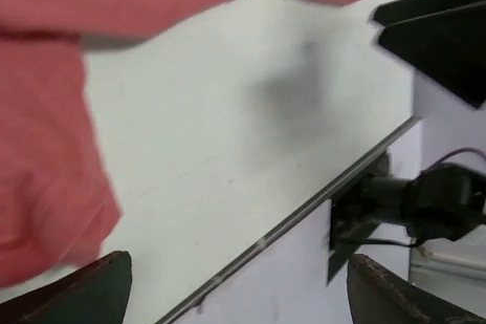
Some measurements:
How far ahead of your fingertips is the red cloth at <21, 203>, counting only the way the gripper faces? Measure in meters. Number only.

0.038

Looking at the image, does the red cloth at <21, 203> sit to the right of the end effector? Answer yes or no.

No.

